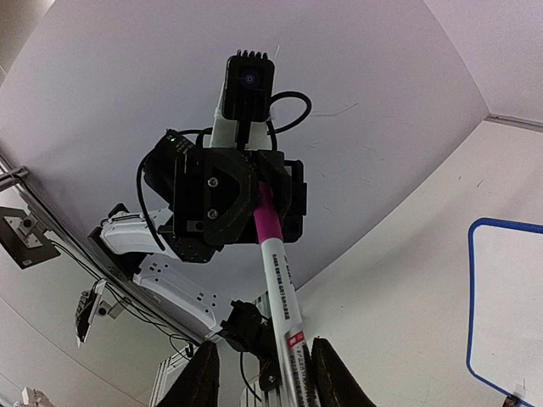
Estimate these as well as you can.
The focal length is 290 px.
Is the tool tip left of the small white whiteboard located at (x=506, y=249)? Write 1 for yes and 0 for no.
1

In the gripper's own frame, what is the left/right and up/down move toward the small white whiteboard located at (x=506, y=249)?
Right 20.7 centimeters, down 3.3 centimeters.

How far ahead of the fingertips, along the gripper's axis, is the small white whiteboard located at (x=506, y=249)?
Approximately 9.2 centimeters.

